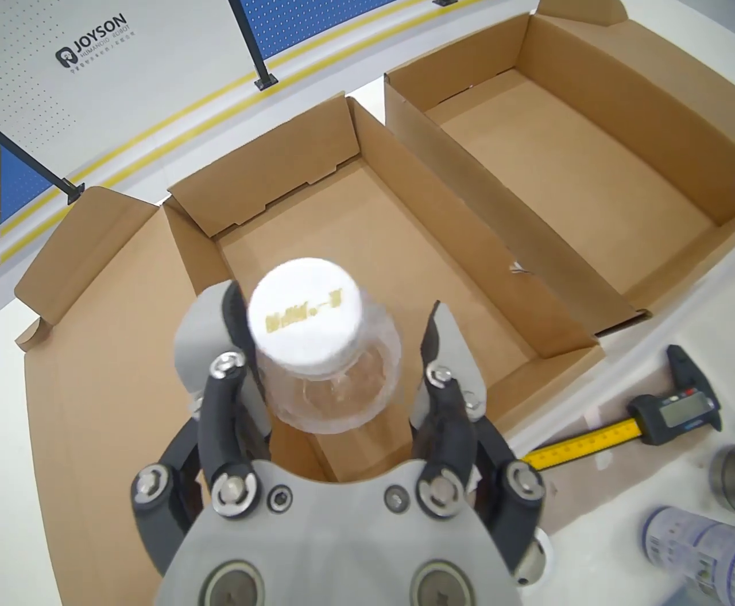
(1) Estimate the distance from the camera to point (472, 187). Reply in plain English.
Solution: Along the camera's viewing axis, point (472, 187) is 9.9 inches out.
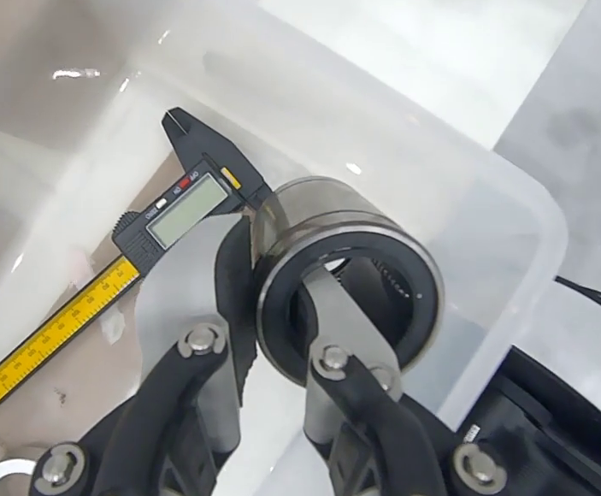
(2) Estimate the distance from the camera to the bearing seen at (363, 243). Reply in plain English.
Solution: Along the camera's viewing axis, the bearing seen at (363, 243) is 4.6 inches out.
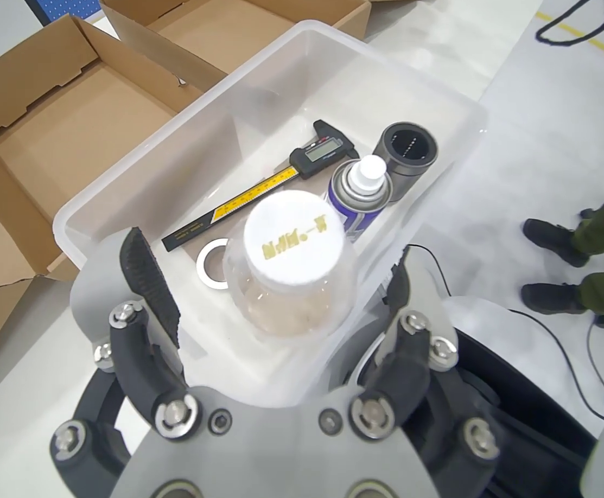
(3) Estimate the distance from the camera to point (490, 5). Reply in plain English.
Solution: Along the camera's viewing axis, point (490, 5) is 17.4 inches out.
